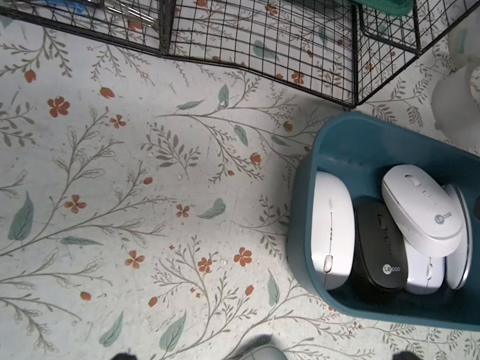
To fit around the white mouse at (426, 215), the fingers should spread 5.9cm.
